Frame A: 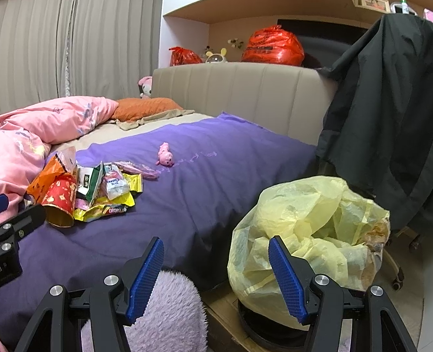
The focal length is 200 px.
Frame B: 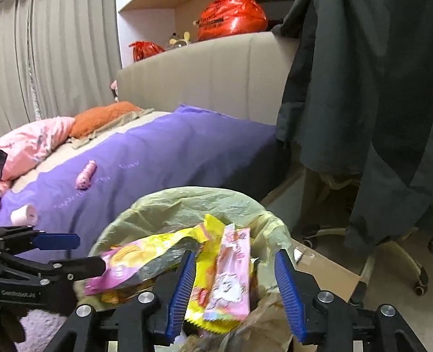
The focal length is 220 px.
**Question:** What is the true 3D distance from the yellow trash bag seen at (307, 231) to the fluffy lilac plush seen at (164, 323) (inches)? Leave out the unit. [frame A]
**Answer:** 8.3

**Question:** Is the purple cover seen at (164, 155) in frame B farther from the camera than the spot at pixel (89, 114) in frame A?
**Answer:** no

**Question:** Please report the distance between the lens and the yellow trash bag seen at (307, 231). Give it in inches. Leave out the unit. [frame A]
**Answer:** 8.8

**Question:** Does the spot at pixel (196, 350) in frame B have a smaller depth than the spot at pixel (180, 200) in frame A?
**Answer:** yes

